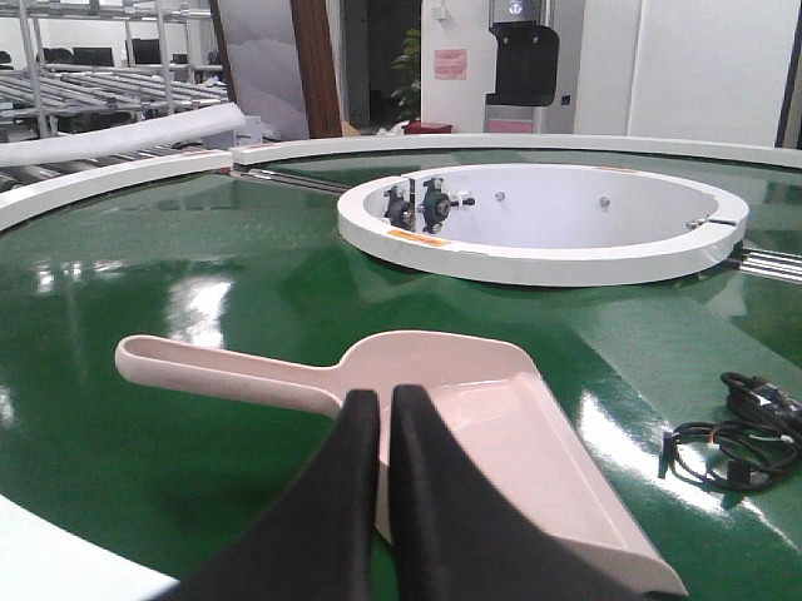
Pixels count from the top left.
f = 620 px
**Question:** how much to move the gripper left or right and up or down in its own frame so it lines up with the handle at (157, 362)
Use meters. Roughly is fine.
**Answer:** Left: 0.12 m; down: 0.10 m.

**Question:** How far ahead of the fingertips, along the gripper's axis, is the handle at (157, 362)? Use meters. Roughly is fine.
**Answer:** About 0.20 m.

